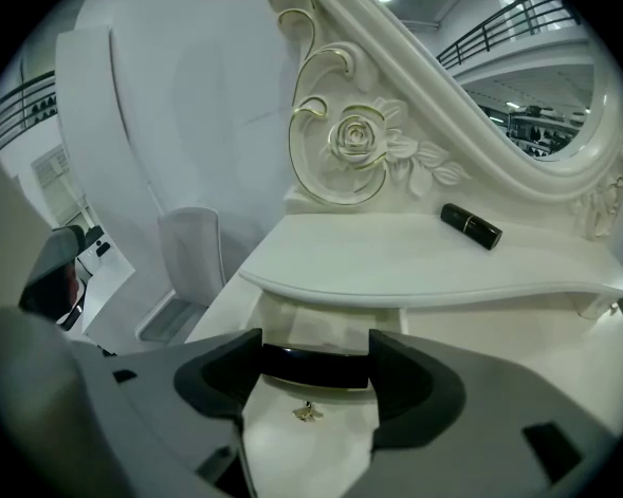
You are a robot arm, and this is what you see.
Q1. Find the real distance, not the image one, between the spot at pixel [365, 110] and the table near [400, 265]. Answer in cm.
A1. 16 cm.

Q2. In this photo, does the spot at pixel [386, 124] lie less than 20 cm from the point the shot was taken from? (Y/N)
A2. Y.

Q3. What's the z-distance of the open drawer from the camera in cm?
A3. 18 cm.

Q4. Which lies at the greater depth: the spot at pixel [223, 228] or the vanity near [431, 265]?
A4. The spot at pixel [223, 228].

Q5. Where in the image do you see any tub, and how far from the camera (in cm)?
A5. Not in frame.

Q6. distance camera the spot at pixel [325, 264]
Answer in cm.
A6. 15 cm.

